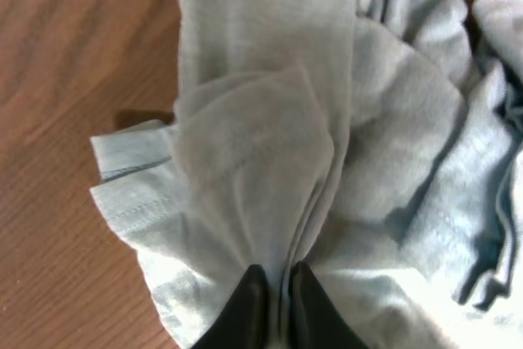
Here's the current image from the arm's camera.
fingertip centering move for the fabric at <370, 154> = 3 centimeters to the right; 3 centimeters up
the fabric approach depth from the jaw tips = 4 centimeters
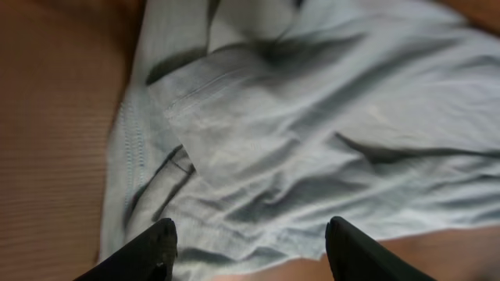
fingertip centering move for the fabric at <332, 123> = 6 centimeters to the right; 0 centimeters up
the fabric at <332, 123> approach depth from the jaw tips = 11 centimeters
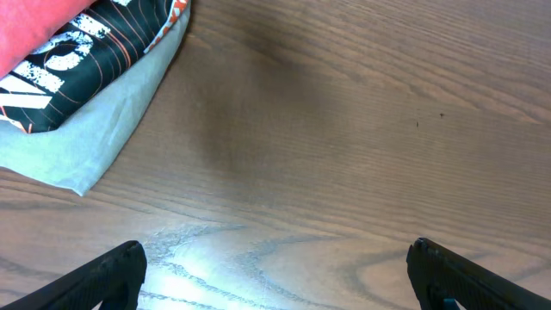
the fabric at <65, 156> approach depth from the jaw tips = 14 centimeters
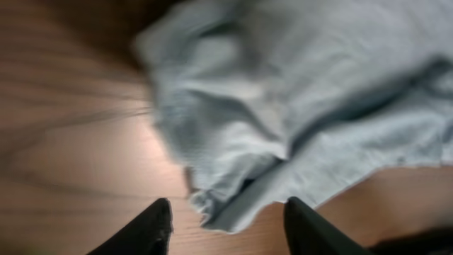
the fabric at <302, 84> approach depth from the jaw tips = 8 centimeters
